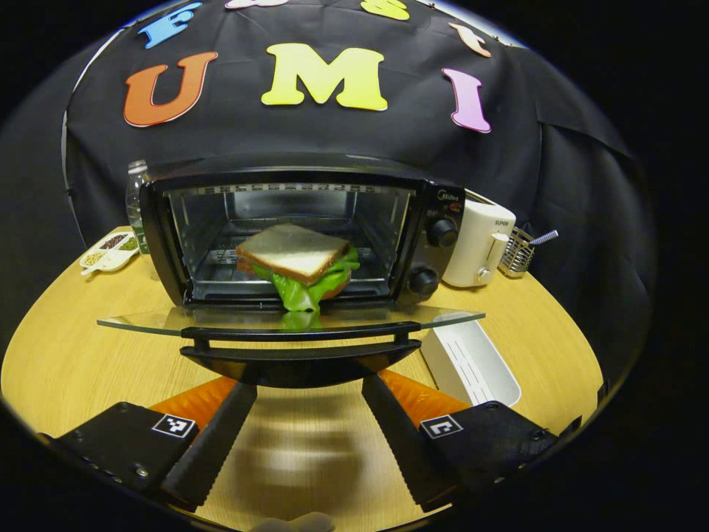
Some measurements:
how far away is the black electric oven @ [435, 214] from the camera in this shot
22.8cm

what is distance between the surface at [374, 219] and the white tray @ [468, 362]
24.4cm

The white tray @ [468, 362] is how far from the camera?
20.9cm

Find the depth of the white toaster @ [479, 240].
31.7cm

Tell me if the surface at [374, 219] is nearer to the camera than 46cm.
yes

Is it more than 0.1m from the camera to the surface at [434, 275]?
yes

